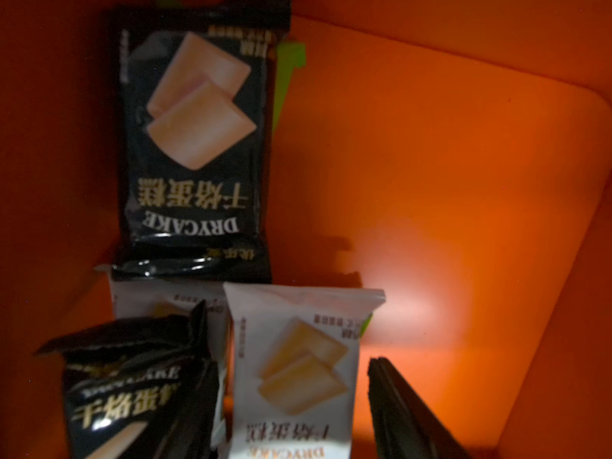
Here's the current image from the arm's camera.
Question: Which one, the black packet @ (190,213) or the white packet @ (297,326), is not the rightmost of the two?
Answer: The black packet

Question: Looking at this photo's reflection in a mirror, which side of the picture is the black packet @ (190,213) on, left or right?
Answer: Right

